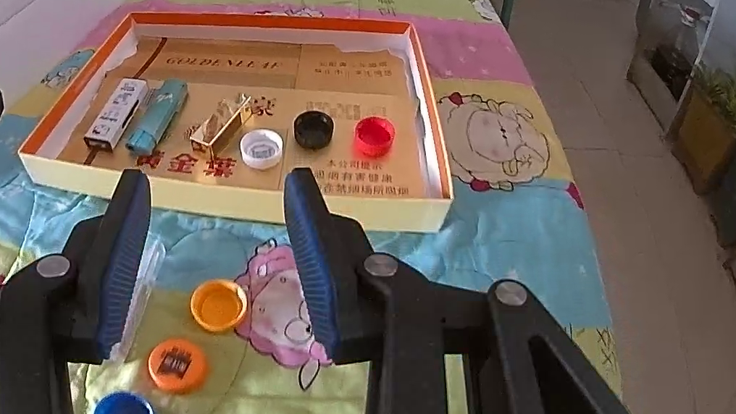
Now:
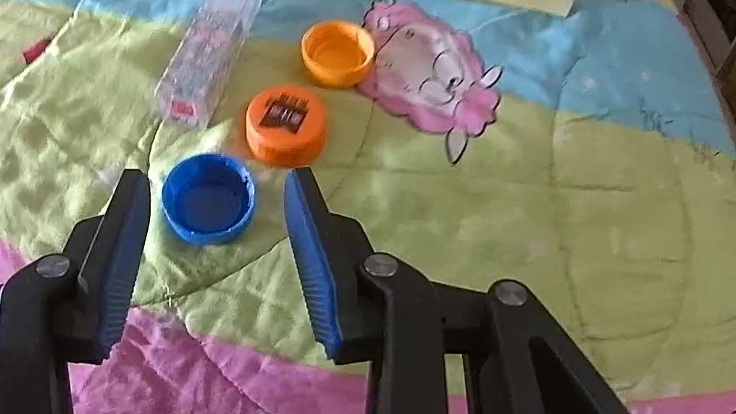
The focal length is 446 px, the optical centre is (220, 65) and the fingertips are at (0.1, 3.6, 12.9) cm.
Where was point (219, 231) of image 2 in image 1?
out of view
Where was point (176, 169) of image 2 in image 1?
[101, 401]
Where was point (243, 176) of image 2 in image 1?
[147, 407]
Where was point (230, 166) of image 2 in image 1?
[138, 401]
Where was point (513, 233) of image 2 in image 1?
out of view
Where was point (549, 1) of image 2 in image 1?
[420, 224]
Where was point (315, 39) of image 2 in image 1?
[203, 294]
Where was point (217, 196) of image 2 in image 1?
out of view
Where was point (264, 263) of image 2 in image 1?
out of view
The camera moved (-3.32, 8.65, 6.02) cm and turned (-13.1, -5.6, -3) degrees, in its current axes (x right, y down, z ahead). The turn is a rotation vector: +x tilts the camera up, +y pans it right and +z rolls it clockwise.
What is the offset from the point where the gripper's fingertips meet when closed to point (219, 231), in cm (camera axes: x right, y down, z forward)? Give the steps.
Match in image 1: out of view, so can't triangulate
Depth ≈ 13.6 cm
Right of the camera ≈ -0.1 cm
Down from the camera ≈ 5.3 cm
Offset = (right, down, depth) - fingertips = (-0.1, 5.3, 13.6) - (0.1, 3.6, 12.9) = (-0.2, 1.7, 0.7) cm
Between the fingers? maybe
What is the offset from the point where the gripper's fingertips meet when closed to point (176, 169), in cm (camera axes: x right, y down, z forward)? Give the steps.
Match in image 1: (101, 401)
Lens distortion: too large to triangulate
Depth ≈ 14.8 cm
Right of the camera = (x - centre x) * depth / focal length = (176 - 220) * 14.8 / 446 = -1.5 cm
Down from the camera = (y - centre y) * depth / focal length = (169 - 65) * 14.8 / 446 = 3.5 cm
Offset = (right, down, depth) - fingertips = (-1.5, 3.5, 14.8) - (0.1, 3.6, 12.9) = (-1.6, -0.1, 1.9) cm
Between the fingers? no
